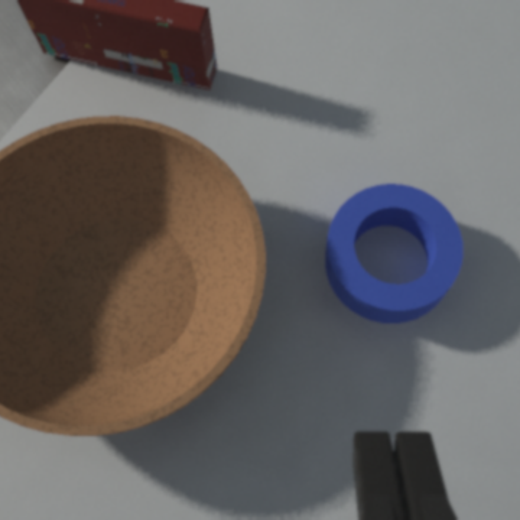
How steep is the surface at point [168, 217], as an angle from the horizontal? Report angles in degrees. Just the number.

35

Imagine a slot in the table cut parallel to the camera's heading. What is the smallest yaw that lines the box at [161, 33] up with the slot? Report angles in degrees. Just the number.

71

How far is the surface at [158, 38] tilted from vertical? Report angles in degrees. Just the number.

0

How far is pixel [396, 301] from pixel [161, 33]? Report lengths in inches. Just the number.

6

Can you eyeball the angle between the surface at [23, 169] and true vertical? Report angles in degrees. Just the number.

22

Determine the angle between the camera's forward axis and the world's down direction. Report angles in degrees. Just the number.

20

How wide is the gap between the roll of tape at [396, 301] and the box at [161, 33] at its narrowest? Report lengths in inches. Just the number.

3

